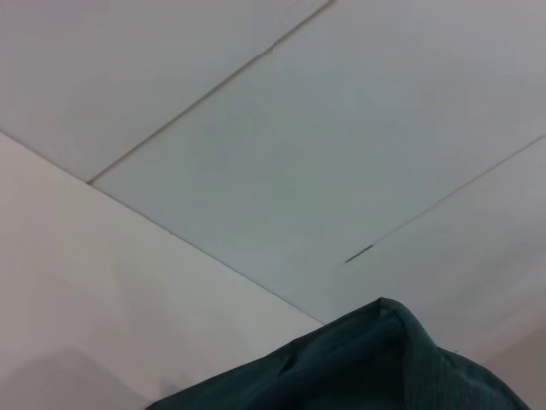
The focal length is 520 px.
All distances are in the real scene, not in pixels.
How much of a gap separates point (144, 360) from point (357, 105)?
28.1 cm

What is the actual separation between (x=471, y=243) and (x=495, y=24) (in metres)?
0.436

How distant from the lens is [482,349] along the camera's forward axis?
4.626 ft

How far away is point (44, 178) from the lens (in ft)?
1.223

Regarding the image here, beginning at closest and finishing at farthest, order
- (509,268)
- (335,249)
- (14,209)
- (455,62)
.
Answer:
(14,209) < (455,62) < (335,249) < (509,268)

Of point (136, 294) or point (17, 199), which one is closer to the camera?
point (17, 199)

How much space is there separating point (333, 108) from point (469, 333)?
953 millimetres

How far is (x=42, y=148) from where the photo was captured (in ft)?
1.245

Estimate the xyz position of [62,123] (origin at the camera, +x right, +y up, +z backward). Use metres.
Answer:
(-0.144, 0.059, -0.369)

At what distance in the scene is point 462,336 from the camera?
1218 millimetres

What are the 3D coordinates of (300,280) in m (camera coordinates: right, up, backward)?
(0.045, -0.098, -0.696)

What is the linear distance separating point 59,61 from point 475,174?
0.507 meters

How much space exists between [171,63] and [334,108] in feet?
0.525

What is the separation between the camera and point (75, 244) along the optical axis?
35.9 centimetres

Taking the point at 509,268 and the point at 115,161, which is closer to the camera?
the point at 115,161

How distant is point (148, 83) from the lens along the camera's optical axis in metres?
0.370

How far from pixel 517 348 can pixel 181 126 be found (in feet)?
4.741

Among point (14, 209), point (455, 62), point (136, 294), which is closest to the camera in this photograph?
point (14, 209)

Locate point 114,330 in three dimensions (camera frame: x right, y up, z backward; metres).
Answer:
(-0.099, -0.080, -0.340)

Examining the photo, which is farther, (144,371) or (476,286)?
(476,286)

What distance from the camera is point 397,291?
85.8cm

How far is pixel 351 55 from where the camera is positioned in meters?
0.421

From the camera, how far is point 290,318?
2.342ft
